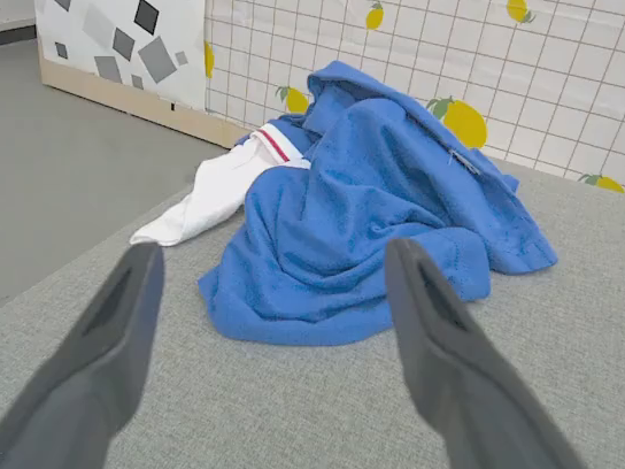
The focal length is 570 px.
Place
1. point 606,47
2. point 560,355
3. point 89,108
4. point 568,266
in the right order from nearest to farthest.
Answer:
point 560,355 → point 568,266 → point 606,47 → point 89,108

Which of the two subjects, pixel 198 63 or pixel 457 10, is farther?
pixel 198 63

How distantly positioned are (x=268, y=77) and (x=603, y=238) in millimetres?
861

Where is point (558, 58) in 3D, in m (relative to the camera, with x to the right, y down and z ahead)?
(0.388, -0.281, 0.911)

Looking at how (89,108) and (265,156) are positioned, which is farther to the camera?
(89,108)

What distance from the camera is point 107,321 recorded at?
0.083 metres

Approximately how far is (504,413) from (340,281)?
23.6 cm

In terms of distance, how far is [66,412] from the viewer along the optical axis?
0.068 m

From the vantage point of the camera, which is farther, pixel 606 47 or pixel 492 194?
pixel 606 47

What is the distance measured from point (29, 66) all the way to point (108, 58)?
19.31 inches

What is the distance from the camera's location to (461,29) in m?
0.952

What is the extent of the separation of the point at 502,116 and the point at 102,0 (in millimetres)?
916

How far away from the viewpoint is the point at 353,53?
1.045 meters

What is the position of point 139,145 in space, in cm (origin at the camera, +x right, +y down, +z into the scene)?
(-40.5, -21.3, 127.2)

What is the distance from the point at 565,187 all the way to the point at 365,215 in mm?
241

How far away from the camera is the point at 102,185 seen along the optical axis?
1113 mm

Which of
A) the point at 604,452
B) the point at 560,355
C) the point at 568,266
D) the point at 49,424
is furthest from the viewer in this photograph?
the point at 568,266

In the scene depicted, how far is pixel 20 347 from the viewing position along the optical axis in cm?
27.8

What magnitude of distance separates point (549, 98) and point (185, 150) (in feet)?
2.486

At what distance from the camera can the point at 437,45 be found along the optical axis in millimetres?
979

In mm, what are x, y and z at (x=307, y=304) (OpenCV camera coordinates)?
(-3, 36, 301)

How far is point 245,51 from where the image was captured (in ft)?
3.753

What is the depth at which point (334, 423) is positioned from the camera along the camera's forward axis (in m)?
0.253
